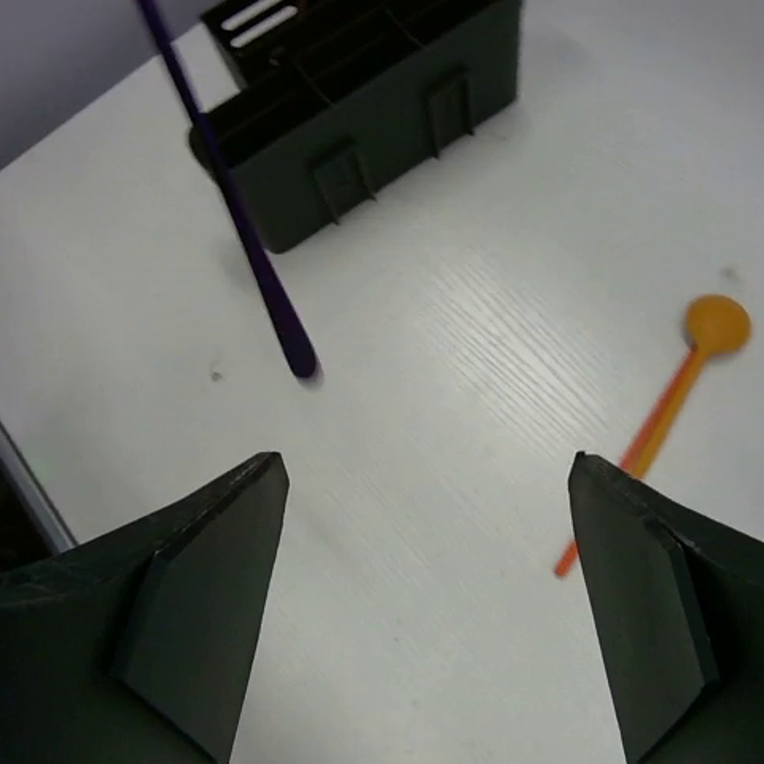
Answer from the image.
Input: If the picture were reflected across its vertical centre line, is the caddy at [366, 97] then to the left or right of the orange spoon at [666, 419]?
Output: right
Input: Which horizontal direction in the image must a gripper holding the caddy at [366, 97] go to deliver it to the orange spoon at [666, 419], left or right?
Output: right
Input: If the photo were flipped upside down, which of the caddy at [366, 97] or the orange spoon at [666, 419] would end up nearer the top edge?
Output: the orange spoon
